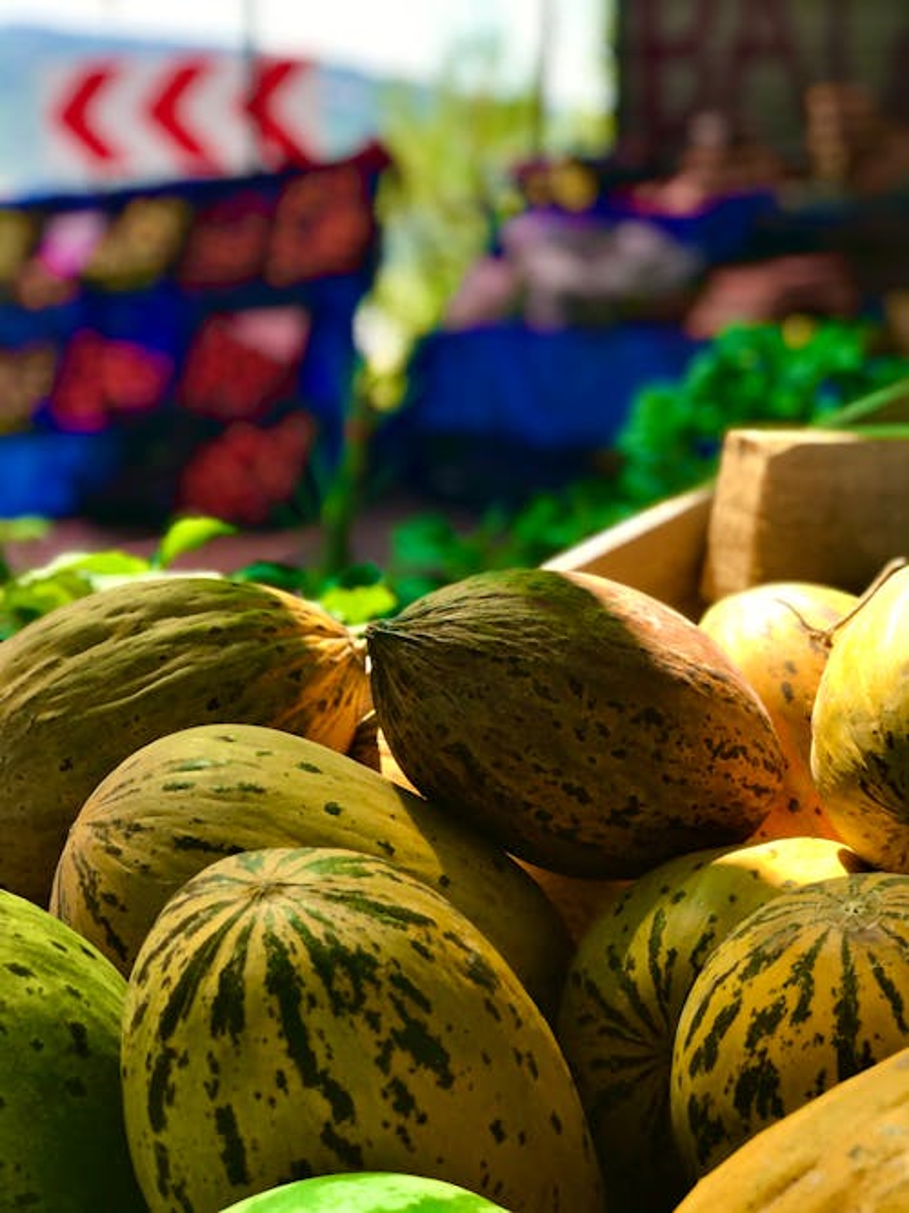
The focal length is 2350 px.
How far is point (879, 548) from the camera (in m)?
1.574
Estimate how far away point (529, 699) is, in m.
1.282
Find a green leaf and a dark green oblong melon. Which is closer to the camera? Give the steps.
Green leaf: at (188, 537), depth ≈ 171.6 cm
Dark green oblong melon: at (573, 719), depth ≈ 128.1 cm
Comparison: 128.1 < 171.6
Closer: dark green oblong melon
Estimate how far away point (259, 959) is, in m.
1.164
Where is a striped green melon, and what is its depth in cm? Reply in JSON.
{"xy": [288, 812], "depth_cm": 124.6}
